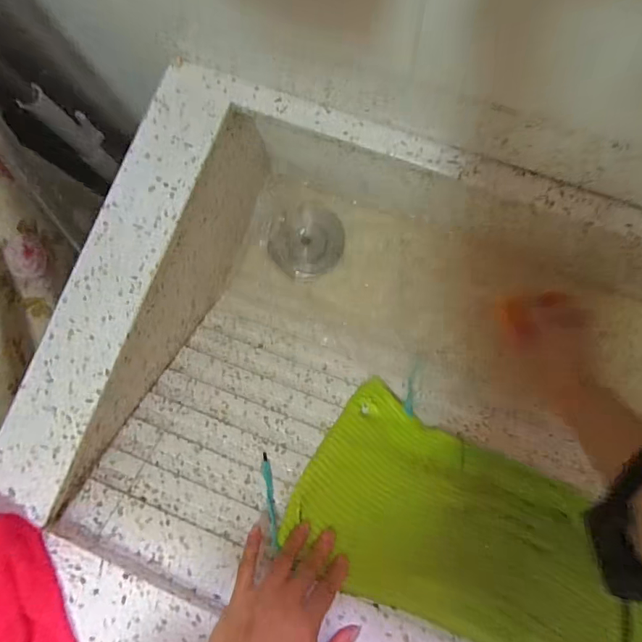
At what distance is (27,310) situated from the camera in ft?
1.785

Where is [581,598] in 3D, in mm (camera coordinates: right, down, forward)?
(243, 259, 416)

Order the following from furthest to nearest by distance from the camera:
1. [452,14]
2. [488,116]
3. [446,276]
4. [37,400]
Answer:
[446,276]
[37,400]
[488,116]
[452,14]

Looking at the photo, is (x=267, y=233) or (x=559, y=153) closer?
(x=559, y=153)

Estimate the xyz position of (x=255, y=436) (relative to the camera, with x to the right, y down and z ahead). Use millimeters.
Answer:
(-72, 127, 492)

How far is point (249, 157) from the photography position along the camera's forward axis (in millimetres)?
529

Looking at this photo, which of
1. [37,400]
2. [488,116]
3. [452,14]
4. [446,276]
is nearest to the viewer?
[452,14]

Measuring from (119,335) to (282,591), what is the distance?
269mm

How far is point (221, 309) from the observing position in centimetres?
59.1

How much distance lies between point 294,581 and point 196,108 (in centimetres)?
45.0

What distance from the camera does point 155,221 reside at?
16.89 inches

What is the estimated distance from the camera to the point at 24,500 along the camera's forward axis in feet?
1.314

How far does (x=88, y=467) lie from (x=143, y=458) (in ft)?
0.173

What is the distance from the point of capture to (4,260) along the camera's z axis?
49.8cm

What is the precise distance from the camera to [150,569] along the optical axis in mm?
406

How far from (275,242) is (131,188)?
216 millimetres

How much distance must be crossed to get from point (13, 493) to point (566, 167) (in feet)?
1.838

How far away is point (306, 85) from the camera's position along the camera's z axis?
41.3 centimetres

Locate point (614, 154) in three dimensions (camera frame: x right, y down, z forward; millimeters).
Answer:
(223, -126, 340)

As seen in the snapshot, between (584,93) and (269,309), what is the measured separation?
1.341ft

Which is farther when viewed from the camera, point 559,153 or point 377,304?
point 377,304

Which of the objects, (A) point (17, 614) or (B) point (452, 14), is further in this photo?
(A) point (17, 614)

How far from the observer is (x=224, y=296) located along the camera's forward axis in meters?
0.600
